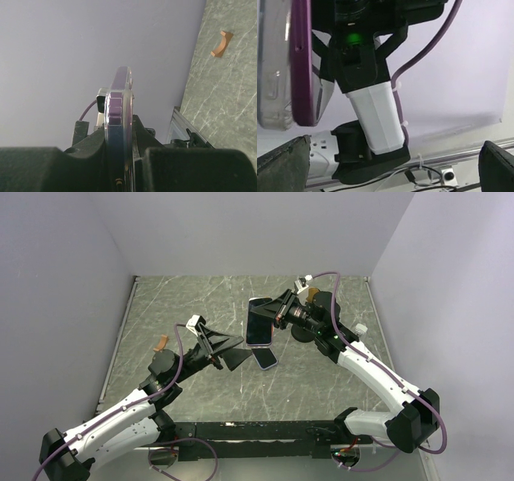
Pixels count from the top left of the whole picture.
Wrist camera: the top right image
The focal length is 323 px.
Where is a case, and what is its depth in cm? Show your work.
Pixel: (272, 37)
Opposite edges: (259, 28), (310, 28)
Size in the image = 310 − 259 = 51 px
Physical size ≈ 1.8 cm
Distance = focal length × physical size ÷ size in the image = 323 × 1.8 ÷ 51 = 11.4 cm
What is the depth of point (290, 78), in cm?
11.9
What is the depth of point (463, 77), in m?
0.910
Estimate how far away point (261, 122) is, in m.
0.125
